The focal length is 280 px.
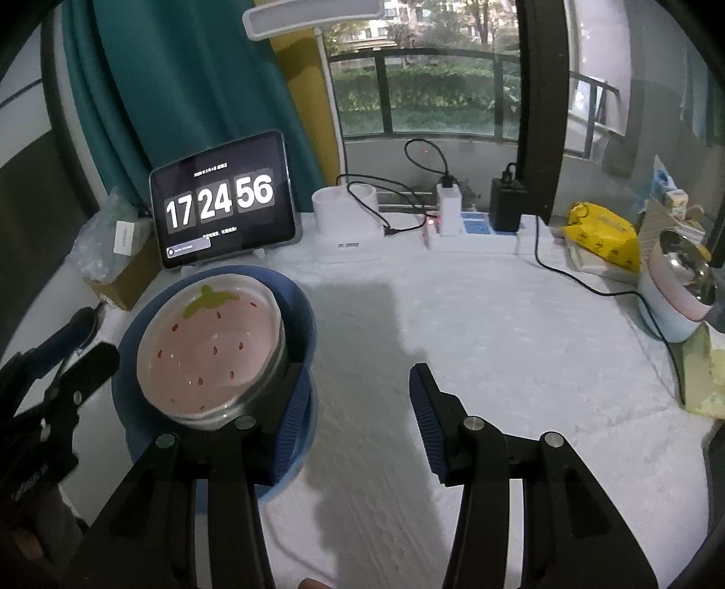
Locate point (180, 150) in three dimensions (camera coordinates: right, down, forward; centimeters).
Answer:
(-31.7, -25.8, 37.2)

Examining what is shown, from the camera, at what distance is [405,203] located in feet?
1.393

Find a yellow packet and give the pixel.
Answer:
[603, 236]

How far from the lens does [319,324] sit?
30.0cm

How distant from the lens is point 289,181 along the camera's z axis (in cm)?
37.4

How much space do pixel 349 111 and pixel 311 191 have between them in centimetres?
158.9

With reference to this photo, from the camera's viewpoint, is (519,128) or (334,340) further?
(519,128)

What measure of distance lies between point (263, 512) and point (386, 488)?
0.335 feet

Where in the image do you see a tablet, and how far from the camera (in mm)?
(222, 202), 373 mm

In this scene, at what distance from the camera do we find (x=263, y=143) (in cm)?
35.5

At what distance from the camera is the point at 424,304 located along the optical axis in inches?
11.90

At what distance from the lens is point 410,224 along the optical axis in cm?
41.0

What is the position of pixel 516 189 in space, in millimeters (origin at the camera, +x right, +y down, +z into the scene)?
(200, -134, 294)

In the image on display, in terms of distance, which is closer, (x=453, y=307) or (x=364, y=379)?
(x=364, y=379)

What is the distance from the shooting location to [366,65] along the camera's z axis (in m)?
1.310

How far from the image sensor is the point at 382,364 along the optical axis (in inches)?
10.10

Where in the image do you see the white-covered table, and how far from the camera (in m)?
(476, 340), 0.259 m

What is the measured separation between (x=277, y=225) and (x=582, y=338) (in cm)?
42.6

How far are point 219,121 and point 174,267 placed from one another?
0.259 meters

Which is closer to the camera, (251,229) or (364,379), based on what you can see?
(364,379)
